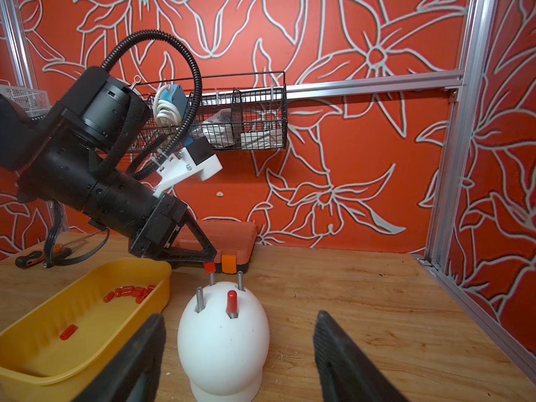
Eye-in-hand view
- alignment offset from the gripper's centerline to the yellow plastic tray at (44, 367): Left: 0.289 meters, then down: 0.270 meters
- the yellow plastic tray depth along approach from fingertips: 0.125 meters
